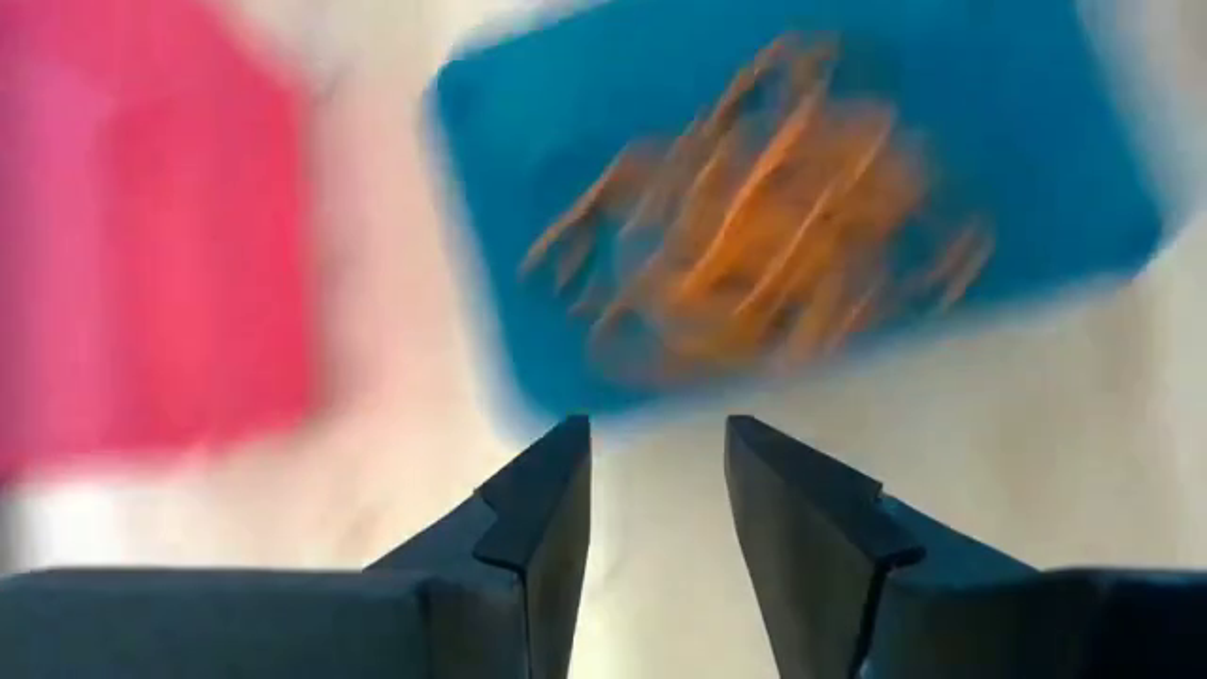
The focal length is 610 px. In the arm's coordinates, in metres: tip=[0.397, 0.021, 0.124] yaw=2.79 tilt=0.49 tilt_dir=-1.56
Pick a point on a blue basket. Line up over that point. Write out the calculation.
Blue basket: pixel (1057, 153)
Spot straight below the gripper: (699, 429)
Offset right in the picture ~ 0.113 m
Offset up in the picture ~ 0.085 m
Picture right, in the arm's axes = (cos(yaw), sin(yaw)) = (cos(2.79), sin(2.79)) = (-0.939, 0.344)
Picture up, in the arm's axes = (-sin(yaw), cos(yaw)) = (-0.344, -0.939)
Move = offset right * picture right + offset up * picture up = 0.113 * (-0.939, 0.344) + 0.085 * (-0.344, -0.939) = (-0.135, -0.041) m
Target = tip + move = (0.397, 0.021) + (-0.135, -0.041) = (0.262, -0.020) m
Length of the move = sqrt((-0.135)**2 + (-0.041)**2) = 0.141 m
Already lined up (within 0.02 m)? 0.141 >= 0.02, so no
